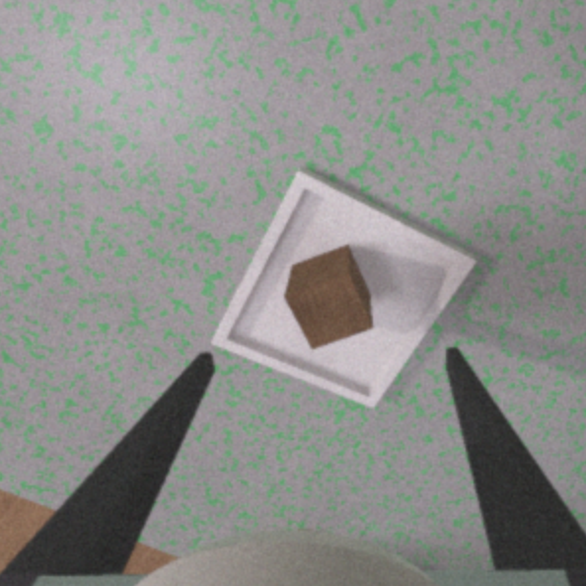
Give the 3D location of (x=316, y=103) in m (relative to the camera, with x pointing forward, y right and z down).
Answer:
(0.196, 0.014, -0.093)

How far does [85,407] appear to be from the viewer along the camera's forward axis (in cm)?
31.5

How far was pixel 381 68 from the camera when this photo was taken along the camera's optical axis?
0.18 m

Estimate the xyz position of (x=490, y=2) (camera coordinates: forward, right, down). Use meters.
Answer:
(0.161, 0.090, -0.131)

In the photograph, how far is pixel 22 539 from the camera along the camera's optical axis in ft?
5.05

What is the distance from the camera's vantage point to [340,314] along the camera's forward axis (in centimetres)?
21.4

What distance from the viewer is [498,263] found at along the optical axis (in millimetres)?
227

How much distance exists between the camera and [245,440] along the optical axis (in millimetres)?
317

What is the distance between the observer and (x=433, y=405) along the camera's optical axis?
286 mm

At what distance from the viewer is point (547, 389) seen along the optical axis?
26.9 centimetres
